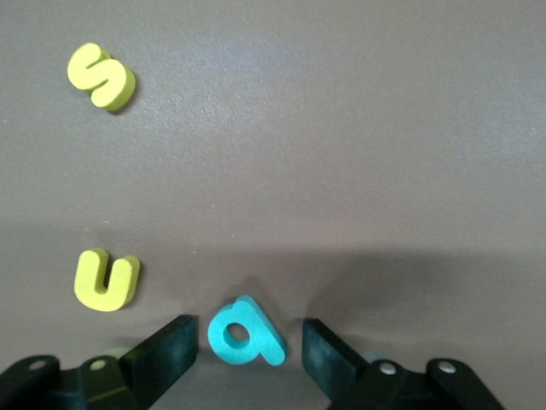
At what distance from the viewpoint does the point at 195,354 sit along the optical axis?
148 millimetres

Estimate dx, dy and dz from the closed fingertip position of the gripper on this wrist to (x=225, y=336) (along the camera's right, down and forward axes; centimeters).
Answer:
(-1.0, -0.6, -2.7)

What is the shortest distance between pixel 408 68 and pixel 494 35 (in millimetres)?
37

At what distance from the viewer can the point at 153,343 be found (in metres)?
0.12

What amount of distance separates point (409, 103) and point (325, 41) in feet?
0.14

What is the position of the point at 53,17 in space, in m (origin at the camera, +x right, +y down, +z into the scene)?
(-0.095, -0.081, 0.140)

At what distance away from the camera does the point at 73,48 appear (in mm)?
140

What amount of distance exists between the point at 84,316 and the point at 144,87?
104 millimetres

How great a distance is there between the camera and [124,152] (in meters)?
0.14

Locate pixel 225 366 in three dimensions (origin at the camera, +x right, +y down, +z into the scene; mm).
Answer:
(-22, 70, 145)

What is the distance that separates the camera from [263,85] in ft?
0.45

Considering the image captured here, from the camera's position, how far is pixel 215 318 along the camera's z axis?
136 millimetres

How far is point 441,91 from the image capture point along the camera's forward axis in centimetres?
13.6

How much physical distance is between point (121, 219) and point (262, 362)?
3.45 inches

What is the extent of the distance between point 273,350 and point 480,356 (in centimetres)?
9.0

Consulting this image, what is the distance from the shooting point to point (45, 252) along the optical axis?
0.14m

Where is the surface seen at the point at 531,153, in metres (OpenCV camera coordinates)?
(0.106, -0.022, 0.136)

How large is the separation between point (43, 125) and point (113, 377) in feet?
0.36

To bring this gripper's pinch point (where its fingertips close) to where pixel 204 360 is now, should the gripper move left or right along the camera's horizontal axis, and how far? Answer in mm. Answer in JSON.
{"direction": "left", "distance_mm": 21}

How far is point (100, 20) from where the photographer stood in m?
0.14

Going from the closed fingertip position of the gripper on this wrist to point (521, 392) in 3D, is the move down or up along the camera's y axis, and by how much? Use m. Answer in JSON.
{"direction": "down", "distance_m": 0.020}

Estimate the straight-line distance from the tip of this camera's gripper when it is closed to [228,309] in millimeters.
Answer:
34
